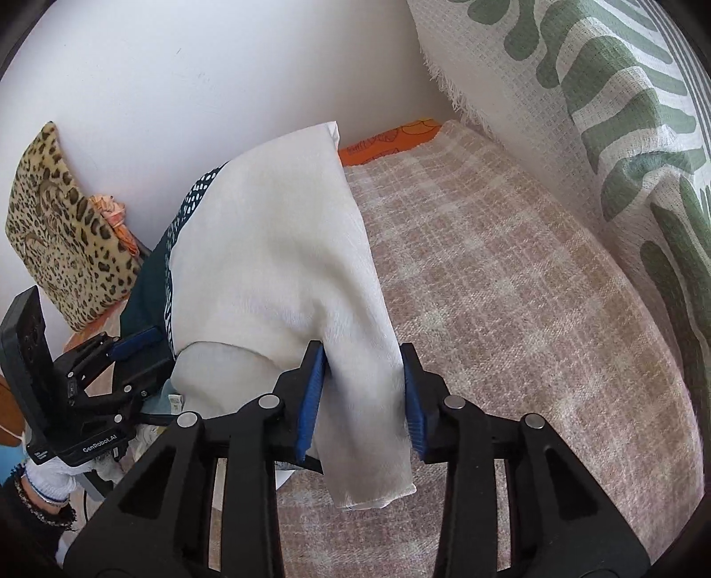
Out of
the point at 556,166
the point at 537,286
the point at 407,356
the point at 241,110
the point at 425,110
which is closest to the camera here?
the point at 407,356

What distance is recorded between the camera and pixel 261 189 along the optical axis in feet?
0.491

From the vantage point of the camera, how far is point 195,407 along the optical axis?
0.114m

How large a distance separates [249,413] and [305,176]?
0.119 m

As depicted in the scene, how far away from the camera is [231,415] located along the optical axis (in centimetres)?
6.9

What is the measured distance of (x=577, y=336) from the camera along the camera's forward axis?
10.7 cm

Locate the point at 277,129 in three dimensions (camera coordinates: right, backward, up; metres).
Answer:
(-0.111, -0.328, 0.212)

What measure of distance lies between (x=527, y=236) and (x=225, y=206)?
0.636 ft

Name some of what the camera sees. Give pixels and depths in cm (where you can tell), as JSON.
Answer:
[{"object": "checked blanket", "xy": [511, 289], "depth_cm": 13.6}, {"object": "green-and-white patterned cushion", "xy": [600, 102]}, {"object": "leopard-print cushion", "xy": [62, 231]}, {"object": "orange floral sheet", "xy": [387, 138], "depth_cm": 29.1}]

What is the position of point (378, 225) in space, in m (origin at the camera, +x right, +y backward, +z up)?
(0.015, -0.205, 0.043)

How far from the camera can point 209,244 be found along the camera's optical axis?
15.7 centimetres

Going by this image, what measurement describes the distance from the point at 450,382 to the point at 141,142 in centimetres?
47.0

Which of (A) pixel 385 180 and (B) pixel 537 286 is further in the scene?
(A) pixel 385 180

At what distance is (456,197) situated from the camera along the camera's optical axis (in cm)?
18.8

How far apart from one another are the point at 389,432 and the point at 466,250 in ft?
0.393

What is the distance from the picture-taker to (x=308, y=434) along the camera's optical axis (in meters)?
0.070

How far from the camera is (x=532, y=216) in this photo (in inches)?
6.03

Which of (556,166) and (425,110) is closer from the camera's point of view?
(556,166)
